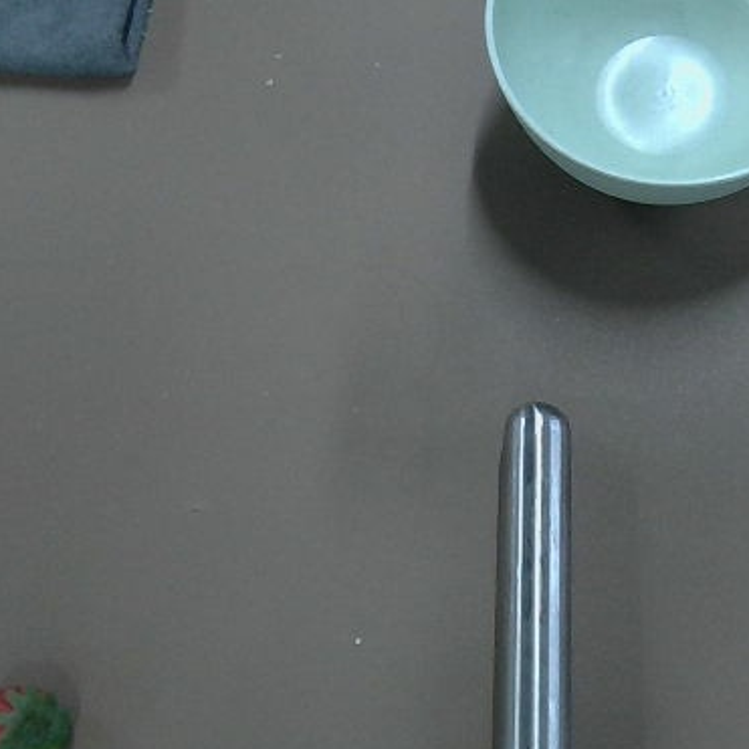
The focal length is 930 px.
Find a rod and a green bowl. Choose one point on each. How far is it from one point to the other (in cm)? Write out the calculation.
Rod: pixel (531, 626), depth ≈ 31.6 cm
Green bowl: pixel (675, 43), depth ≈ 37.8 cm
Difference in the image plane ≈ 22.8 cm
Depth difference = 37.8 − 31.6 = 6.2 cm
Distance = √(difference in the image plane² + depth difference²) = √(22.8² + 6.2²) = 23.6 cm
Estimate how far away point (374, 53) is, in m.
0.40
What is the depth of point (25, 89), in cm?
40.6
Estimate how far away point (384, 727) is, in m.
0.33
